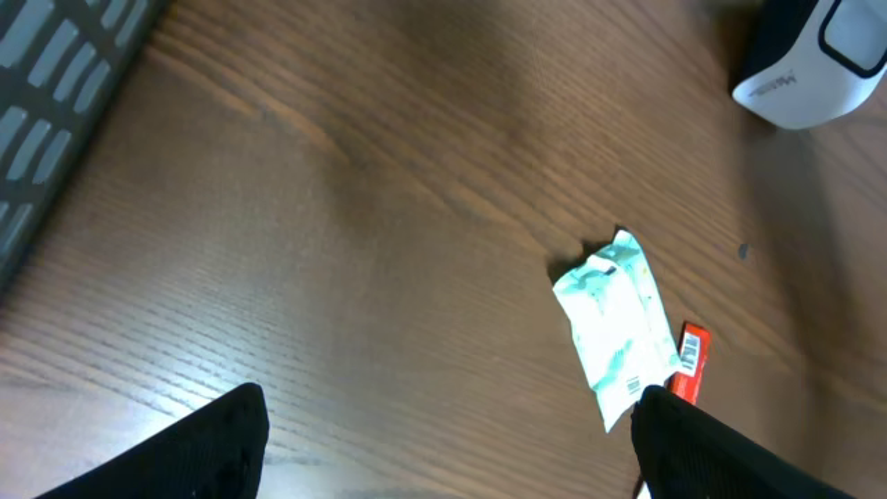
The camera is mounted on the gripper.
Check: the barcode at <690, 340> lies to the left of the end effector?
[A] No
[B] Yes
A
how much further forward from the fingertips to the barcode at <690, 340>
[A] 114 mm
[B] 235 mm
B
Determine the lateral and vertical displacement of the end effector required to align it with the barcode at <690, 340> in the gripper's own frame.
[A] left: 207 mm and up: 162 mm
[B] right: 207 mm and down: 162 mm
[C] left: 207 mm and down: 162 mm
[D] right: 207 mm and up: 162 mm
B
